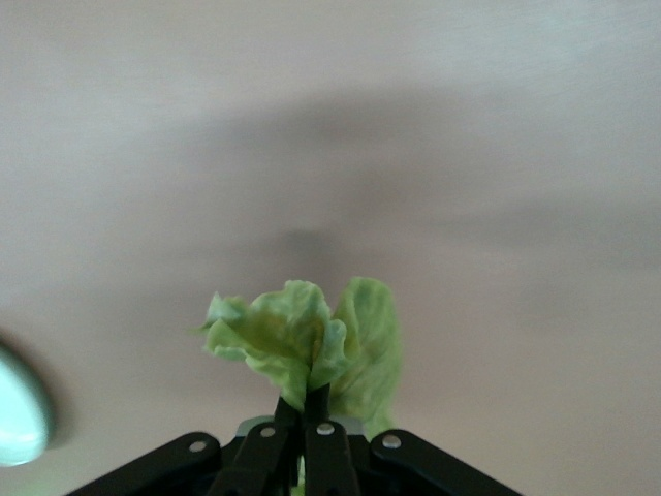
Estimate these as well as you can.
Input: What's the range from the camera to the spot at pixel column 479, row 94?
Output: That's 25.1 centimeters.
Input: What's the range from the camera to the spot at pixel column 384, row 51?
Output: That's 25.5 centimeters.
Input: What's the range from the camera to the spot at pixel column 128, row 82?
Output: That's 30.8 centimeters.
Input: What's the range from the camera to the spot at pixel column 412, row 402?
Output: That's 35.6 centimeters.
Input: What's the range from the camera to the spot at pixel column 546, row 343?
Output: That's 30.3 centimeters.
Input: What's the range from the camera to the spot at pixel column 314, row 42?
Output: That's 26.3 centimeters.
